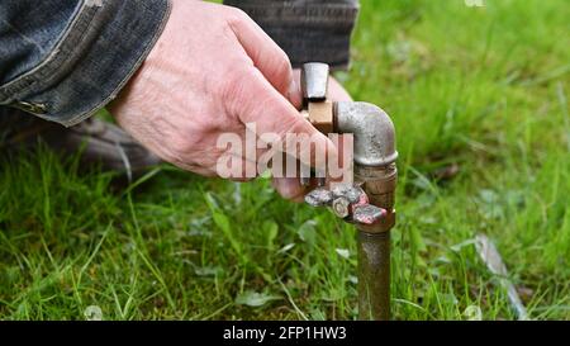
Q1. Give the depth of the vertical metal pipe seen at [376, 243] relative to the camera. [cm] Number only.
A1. 114

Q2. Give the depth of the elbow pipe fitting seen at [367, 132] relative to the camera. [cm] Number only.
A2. 110

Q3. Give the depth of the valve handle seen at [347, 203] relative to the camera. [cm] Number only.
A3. 110

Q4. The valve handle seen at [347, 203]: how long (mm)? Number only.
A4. 73

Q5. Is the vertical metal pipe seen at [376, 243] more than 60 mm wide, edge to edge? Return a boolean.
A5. false

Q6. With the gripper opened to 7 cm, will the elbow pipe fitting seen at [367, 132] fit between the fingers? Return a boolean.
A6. true

